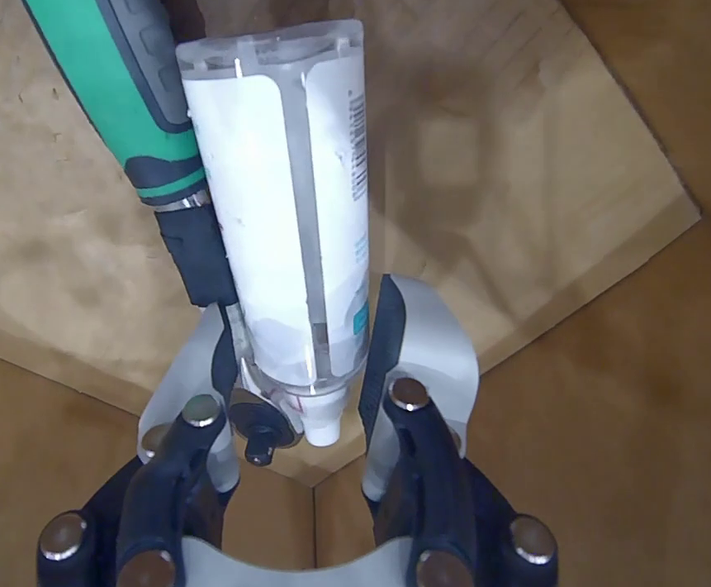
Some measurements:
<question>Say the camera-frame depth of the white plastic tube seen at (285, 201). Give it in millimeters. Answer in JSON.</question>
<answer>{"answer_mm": 81}</answer>
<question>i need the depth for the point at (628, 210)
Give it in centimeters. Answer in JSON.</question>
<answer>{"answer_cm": 14.1}</answer>
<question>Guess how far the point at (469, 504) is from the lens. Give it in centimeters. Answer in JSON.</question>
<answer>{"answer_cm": 7.1}</answer>
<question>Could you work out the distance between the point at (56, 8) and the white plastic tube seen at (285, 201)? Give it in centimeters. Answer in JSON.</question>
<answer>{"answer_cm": 5.4}</answer>
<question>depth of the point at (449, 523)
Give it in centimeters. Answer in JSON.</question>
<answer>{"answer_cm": 6.8}</answer>
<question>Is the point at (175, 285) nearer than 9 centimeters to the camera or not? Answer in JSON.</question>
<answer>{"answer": false}</answer>
